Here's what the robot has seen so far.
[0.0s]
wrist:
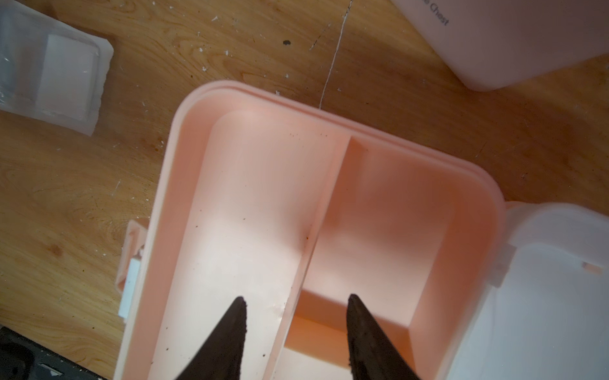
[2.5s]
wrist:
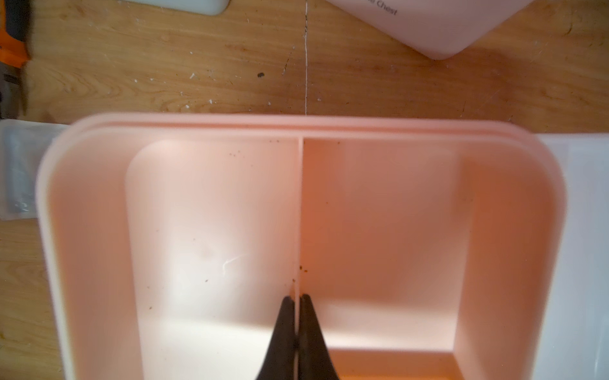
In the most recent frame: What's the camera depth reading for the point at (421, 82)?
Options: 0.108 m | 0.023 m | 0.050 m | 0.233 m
0.233 m
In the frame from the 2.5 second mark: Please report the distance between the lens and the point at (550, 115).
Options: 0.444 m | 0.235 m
0.235 m
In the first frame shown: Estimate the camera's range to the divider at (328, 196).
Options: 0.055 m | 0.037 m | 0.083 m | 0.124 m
0.124 m
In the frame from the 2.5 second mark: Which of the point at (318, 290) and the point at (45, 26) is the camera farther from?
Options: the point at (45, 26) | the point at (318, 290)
the point at (45, 26)
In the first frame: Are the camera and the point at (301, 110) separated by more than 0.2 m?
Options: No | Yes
No
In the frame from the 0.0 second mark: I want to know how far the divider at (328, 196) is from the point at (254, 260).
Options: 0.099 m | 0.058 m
0.058 m
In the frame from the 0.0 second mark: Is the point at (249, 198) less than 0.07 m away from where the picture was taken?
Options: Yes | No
No
